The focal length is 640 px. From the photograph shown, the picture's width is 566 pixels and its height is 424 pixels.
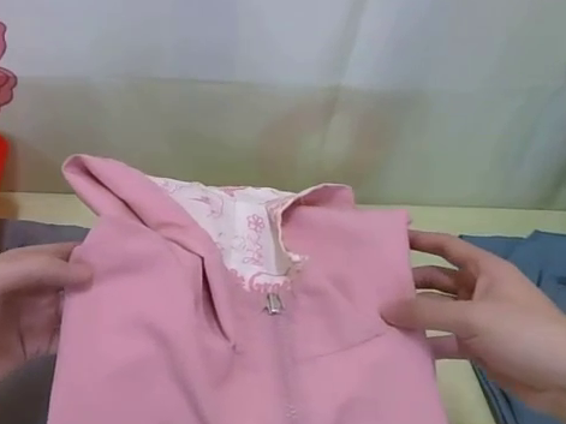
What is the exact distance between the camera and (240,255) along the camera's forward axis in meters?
0.448

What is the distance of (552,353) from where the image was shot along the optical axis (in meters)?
0.361

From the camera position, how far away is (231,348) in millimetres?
383

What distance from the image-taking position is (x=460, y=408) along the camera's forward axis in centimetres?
57.9

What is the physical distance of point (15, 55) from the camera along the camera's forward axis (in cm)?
53.3

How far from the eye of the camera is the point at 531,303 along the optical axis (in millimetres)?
386

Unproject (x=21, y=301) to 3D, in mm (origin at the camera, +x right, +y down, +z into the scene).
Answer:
(-162, 62, 384)

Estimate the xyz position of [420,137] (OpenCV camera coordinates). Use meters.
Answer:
(0.140, -0.087, 0.683)

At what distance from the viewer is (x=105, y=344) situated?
0.350m

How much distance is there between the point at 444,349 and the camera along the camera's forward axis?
436 millimetres

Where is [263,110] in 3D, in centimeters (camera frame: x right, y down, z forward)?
(-2.0, -11.0, 62.0)

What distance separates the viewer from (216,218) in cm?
45.7
